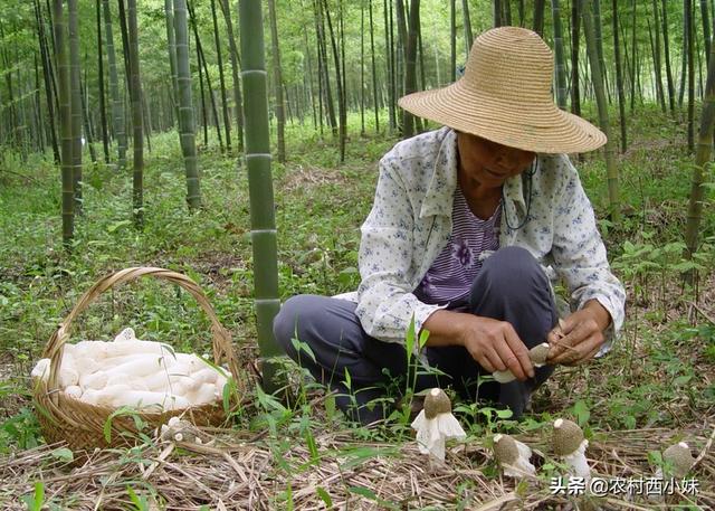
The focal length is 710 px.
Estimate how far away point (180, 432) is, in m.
1.682
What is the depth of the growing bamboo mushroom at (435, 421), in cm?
146.9
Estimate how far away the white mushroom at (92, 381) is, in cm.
206.4
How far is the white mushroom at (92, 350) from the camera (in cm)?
226.2
